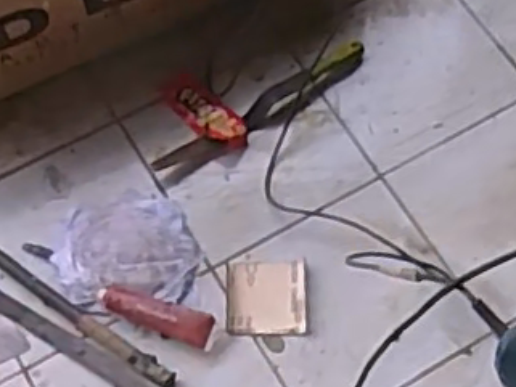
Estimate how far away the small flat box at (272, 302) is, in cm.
139.7
